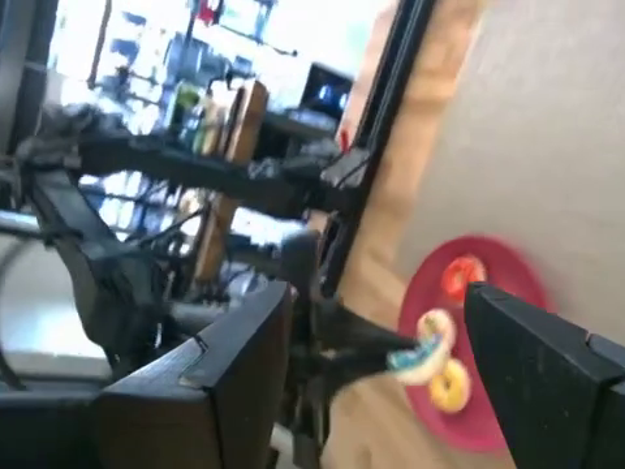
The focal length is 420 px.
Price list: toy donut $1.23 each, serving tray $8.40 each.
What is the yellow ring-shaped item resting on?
The yellow ring-shaped item is on a red plate.

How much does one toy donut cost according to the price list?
One toy donut costs $1.23.

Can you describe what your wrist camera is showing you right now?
I see a tabletop with a plate holding a few small ring-shaped items that look like toy donuts, with the dark jaws of my gripper at the bottom of the view. Another black robot arm reaches in from the left towards the plate. Behind it is a blurry, cluttered room with bright areas.

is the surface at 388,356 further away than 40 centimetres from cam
no

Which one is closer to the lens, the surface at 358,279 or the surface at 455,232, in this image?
the surface at 455,232

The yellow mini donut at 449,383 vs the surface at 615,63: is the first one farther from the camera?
yes

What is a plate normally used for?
A plate is normally used for holding or serving food.

